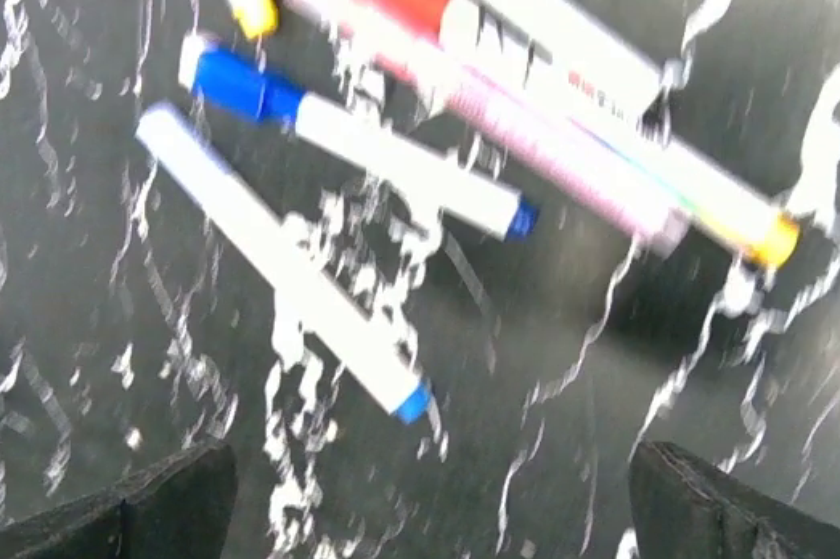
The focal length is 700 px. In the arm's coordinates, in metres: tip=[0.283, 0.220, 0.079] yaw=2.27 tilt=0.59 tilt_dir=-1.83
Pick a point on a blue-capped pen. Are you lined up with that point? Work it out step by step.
Blue-capped pen: at (220, 76)
Spot straight below the gripper: (519, 348)
Error right in the image ≈ -0.083 m
Error up in the image ≈ 0.075 m
Image right, in the arm's axes = (cos(yaw), sin(yaw)) = (cos(2.27), sin(2.27)) = (-0.644, 0.765)
Image up, in the arm's axes = (-sin(yaw), cos(yaw)) = (-0.765, -0.644)
Move = error right · image right + error up · image up = -0.083 · (-0.644, 0.765) + 0.075 · (-0.765, -0.644) = (-0.004, -0.112) m
Target = tip + move = (0.283, 0.220) + (-0.004, -0.112) = (0.279, 0.108) m
Length of the move = √((-0.004)² + (-0.112)²) = 0.112 m
Lined up (within 0.02 m)? 0.112 ≥ 0.02, so no
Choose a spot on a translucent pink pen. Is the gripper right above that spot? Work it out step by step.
Translucent pink pen: at (551, 145)
Spot straight below the gripper: (519, 348)
Error right in the image ≈ 0.011 m
Error up in the image ≈ 0.059 m
Image right, in the arm's axes = (cos(yaw), sin(yaw)) = (cos(2.27), sin(2.27)) = (-0.644, 0.765)
Image up, in the arm's axes = (-sin(yaw), cos(yaw)) = (-0.765, -0.644)
Move = error right · image right + error up · image up = 0.011 · (-0.644, 0.765) + 0.059 · (-0.765, -0.644) = (-0.052, -0.030) m
Target = tip + move = (0.283, 0.220) + (-0.052, -0.030) = (0.231, 0.190) m
Length of the move = √((-0.052)² + (-0.030)²) = 0.060 m
Lined up (within 0.02 m)? 0.060 ≥ 0.02, so no
